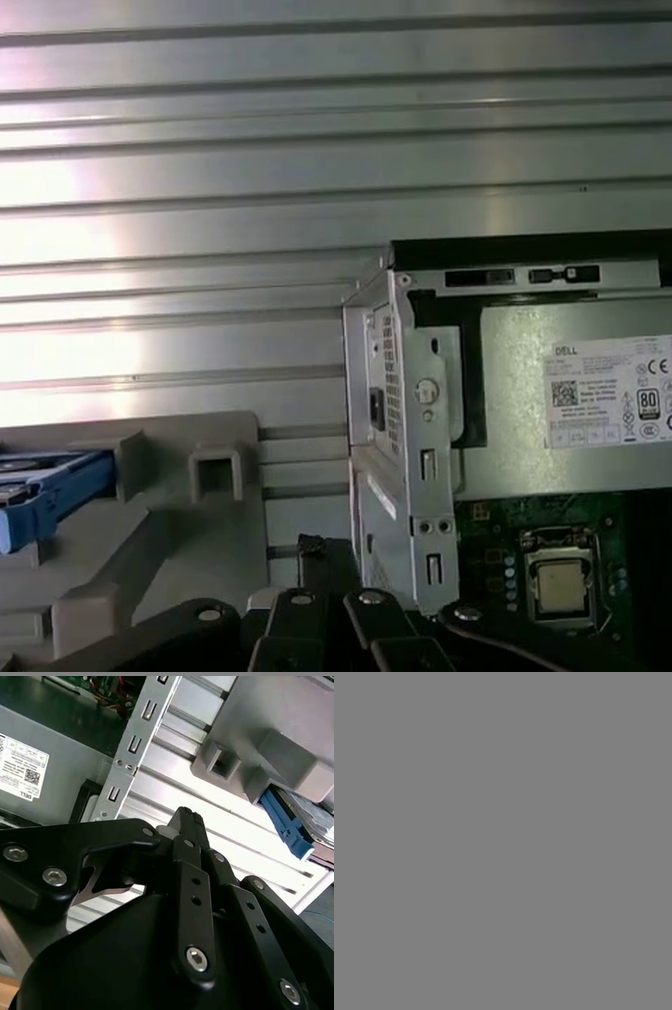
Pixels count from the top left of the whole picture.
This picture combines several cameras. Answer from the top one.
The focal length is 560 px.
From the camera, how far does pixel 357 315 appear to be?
1.209ft

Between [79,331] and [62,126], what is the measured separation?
0.141 metres

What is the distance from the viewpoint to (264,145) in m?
0.378

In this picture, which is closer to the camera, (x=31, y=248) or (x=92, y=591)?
(x=92, y=591)

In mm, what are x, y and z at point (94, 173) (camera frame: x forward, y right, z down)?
(366, -165, -111)

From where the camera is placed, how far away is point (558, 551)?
36.3cm

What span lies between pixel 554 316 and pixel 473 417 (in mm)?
54

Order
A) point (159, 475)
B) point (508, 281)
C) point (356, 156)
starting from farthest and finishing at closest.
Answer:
point (356, 156)
point (159, 475)
point (508, 281)

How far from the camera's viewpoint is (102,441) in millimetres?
320

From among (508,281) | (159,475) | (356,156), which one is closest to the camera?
(508,281)

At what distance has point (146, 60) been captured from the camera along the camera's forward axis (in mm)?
372

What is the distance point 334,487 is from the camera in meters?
0.373

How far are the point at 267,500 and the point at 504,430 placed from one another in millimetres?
197

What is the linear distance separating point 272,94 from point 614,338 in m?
0.274

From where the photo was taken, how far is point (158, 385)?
0.364 meters

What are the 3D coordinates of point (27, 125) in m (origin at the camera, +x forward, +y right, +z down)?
(0.363, -0.211, -0.145)

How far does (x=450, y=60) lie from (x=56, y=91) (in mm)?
274

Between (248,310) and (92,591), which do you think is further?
(248,310)

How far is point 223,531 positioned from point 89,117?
0.968 feet

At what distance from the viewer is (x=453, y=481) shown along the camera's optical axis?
0.718ft

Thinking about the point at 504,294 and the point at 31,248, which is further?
the point at 31,248

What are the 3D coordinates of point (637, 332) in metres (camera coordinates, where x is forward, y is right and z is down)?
(0.230, 0.120, -0.001)

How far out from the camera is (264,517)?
1.189 feet
